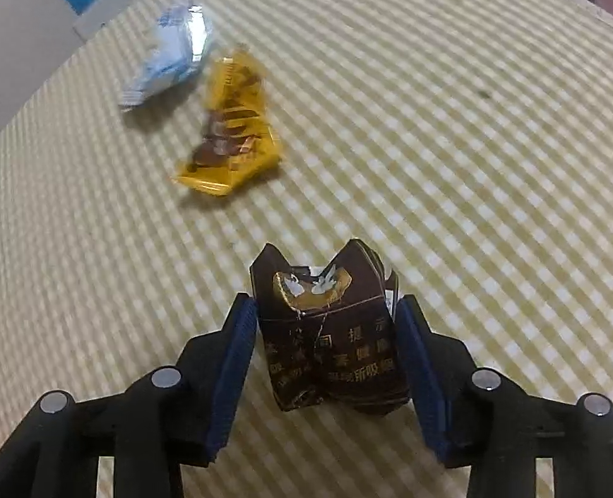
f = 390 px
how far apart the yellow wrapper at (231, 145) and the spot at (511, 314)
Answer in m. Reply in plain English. The estimated distance from the spot at (511, 314) to the yellow wrapper at (231, 145) is 0.147 m.
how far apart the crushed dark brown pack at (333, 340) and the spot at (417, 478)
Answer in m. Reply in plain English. The estimated distance from the spot at (417, 478) to the crushed dark brown pack at (333, 340) is 0.073 m.
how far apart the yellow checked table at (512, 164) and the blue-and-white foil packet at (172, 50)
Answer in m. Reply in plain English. The estimated distance from the blue-and-white foil packet at (172, 50) to the yellow checked table at (512, 164) is 0.206 m.
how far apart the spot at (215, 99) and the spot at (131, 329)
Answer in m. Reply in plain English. The estimated distance from the spot at (131, 329) to the spot at (215, 99) is 0.125 m.
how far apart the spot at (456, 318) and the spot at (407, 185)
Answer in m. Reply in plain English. The estimated distance from the spot at (407, 185) to the spot at (456, 318) is 0.065 m.
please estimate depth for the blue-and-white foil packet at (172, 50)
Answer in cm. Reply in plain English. The blue-and-white foil packet at (172, 50) lies at roughly 20.8 cm from the camera.
